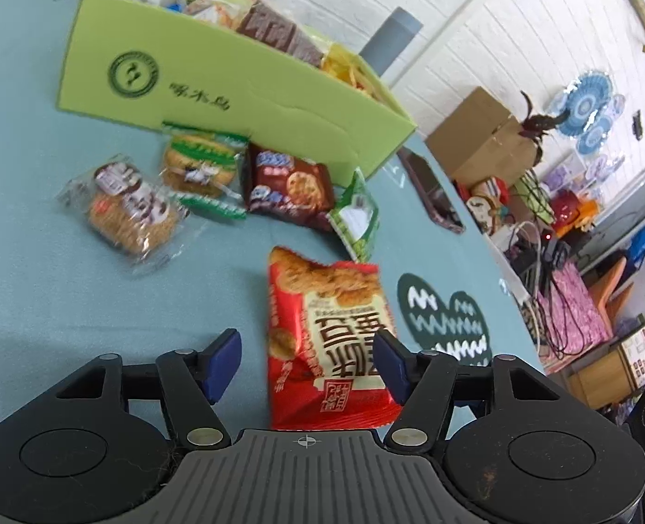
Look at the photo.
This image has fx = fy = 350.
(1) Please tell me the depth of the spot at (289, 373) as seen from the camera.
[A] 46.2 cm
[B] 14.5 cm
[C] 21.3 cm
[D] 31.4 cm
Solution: [B] 14.5 cm
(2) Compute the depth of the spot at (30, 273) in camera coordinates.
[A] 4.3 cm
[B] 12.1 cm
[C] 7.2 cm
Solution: [B] 12.1 cm
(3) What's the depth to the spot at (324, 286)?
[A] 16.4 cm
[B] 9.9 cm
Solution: [A] 16.4 cm
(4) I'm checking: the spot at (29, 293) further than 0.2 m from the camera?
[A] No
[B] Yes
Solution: [A] No
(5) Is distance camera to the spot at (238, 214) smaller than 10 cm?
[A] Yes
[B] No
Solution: [B] No
